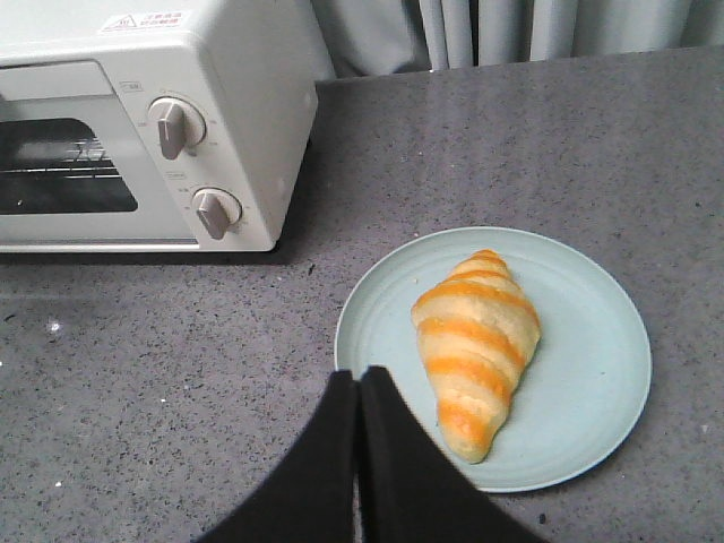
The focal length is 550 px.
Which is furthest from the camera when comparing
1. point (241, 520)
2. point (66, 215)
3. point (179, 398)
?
point (66, 215)

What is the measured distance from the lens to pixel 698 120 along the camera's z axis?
0.513 m

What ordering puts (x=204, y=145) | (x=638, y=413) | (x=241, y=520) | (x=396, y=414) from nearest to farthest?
(x=241, y=520)
(x=396, y=414)
(x=638, y=413)
(x=204, y=145)

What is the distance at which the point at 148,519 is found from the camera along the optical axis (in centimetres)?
34.5

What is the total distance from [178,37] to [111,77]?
0.053 meters

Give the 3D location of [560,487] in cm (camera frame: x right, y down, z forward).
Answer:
(11.2, 13.1, 32.3)

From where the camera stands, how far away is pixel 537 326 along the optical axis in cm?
36.5

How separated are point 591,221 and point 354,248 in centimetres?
19.5

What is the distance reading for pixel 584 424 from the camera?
0.340 meters

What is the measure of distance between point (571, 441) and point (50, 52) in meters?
0.387

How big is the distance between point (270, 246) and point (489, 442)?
220 millimetres

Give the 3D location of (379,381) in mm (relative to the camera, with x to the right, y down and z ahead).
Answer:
(2, 23, 104)

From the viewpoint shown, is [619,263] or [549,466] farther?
[619,263]

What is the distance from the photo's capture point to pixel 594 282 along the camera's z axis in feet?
1.270

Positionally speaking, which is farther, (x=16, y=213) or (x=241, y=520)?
(x=16, y=213)

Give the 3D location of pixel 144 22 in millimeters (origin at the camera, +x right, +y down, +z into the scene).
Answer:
(-133, -142, 334)

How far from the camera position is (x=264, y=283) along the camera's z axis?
46.1cm

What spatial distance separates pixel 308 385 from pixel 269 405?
0.029 m

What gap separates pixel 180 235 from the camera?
44.7 cm

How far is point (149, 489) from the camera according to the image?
35.8cm

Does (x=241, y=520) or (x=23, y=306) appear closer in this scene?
(x=241, y=520)

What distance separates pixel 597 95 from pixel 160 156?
42.5cm

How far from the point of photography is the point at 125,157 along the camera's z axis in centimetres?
38.9
